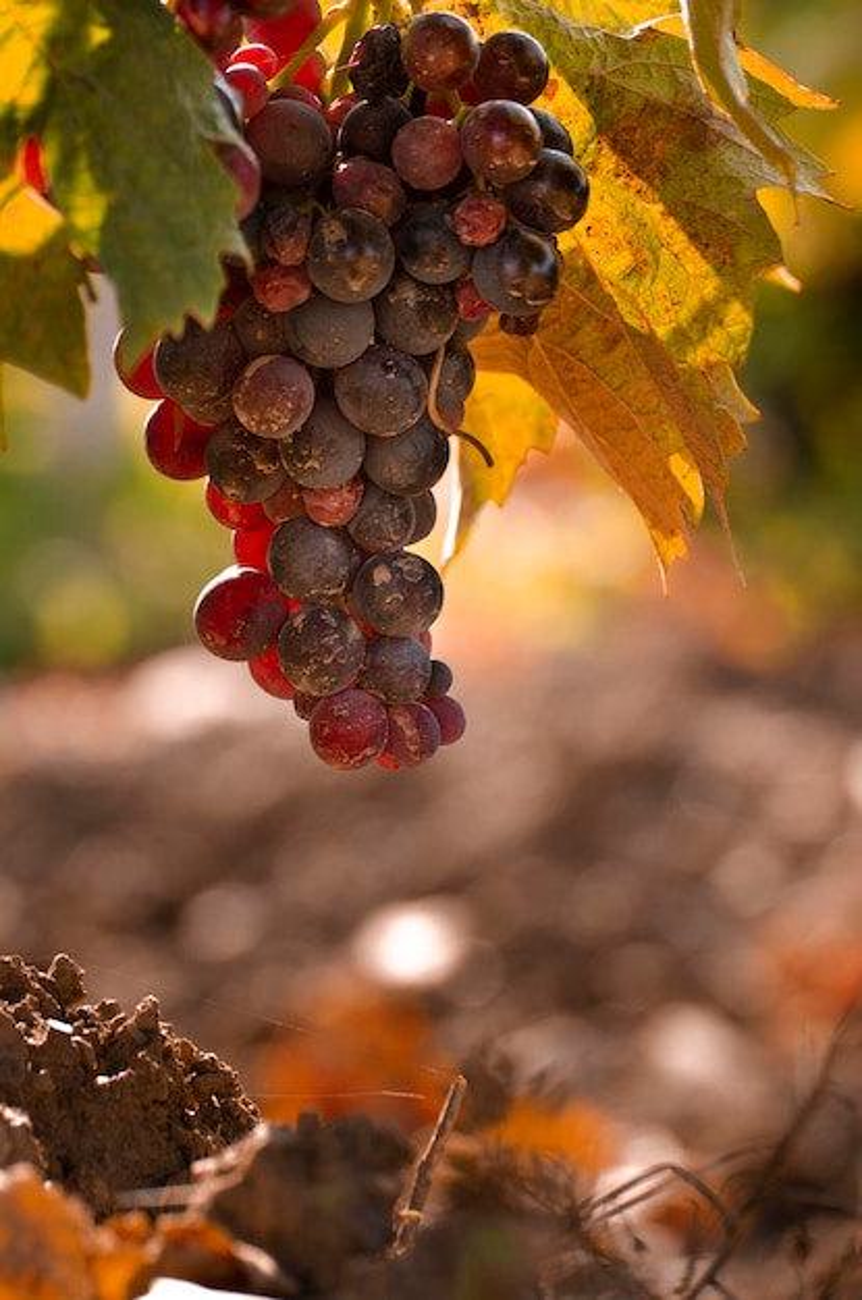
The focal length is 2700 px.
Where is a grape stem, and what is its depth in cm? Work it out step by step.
Pixel: (441, 418)
Endpoints: (437, 349), (489, 468)
Size in the image = sqrt((489 - 437)^2 + (468 - 349)^2) = 130 px
True size ≈ 2.1 cm
Depth = focal length * true size / size in the image = 2700 * 2.1 / 130 = 43.6 cm
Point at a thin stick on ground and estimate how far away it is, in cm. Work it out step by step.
Pixel: (426, 1170)
Endpoints: (395, 1253), (462, 1074)
Size in the image = sqrt((462 - 395)^2 + (1253 - 1074)^2) = 191 px
True size ≈ 3.0 cm
Depth = focal length * true size / size in the image = 2700 * 3.0 / 191 = 42.4 cm
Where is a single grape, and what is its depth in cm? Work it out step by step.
Pixel: (200, 368)
Endpoints: (200, 325), (200, 420)
Size in the image = 420 - 325 = 95 px
True size ≈ 1.5 cm
Depth = focal length * true size / size in the image = 2700 * 1.5 / 95 = 42.6 cm
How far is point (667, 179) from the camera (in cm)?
46.8
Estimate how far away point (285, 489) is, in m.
0.446
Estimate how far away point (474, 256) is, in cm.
42.6
